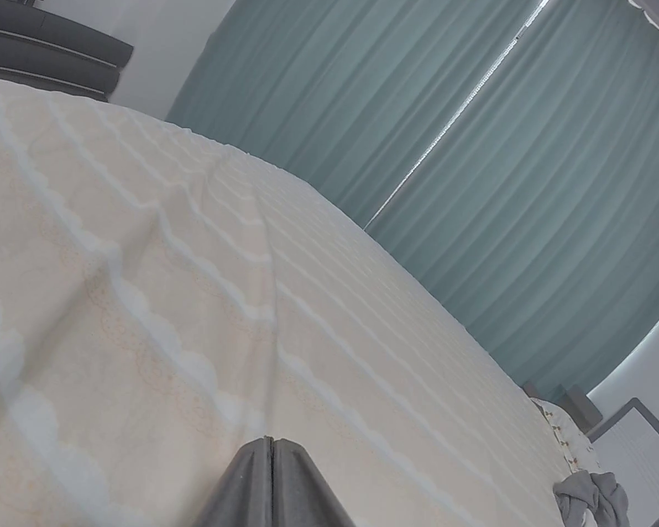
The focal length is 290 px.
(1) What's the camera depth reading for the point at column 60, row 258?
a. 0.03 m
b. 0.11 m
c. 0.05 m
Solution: b. 0.11 m
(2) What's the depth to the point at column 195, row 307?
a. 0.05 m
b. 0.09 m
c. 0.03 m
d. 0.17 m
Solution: d. 0.17 m
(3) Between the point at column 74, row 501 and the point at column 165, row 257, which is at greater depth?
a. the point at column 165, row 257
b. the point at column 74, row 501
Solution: a. the point at column 165, row 257
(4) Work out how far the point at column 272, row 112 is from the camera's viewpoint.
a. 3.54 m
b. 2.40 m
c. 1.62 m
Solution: c. 1.62 m
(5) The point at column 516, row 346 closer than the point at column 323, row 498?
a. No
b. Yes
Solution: a. No
